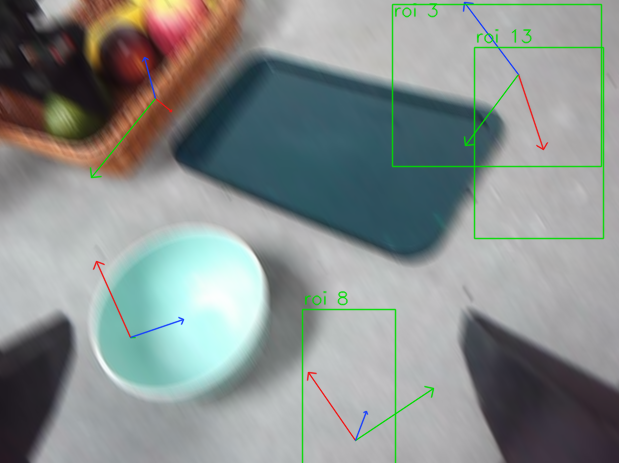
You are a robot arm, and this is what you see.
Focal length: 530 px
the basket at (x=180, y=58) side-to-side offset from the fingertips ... Left by 8.2 centimetres.
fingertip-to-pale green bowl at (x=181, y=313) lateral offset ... Left by 6.5 centimetres.
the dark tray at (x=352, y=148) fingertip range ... 35.9 centimetres.
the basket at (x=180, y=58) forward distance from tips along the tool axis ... 41.9 centimetres.
